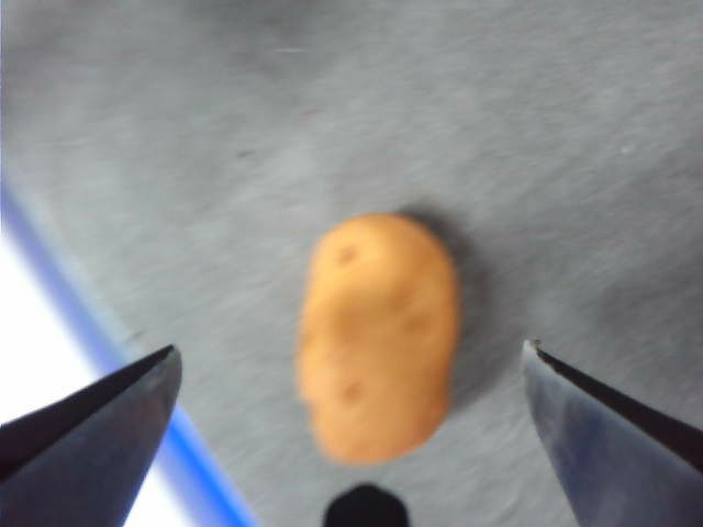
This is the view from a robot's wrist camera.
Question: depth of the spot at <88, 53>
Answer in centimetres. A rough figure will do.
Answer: 25

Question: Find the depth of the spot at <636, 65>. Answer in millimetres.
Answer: 196

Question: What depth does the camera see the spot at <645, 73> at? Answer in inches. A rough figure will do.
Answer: 8

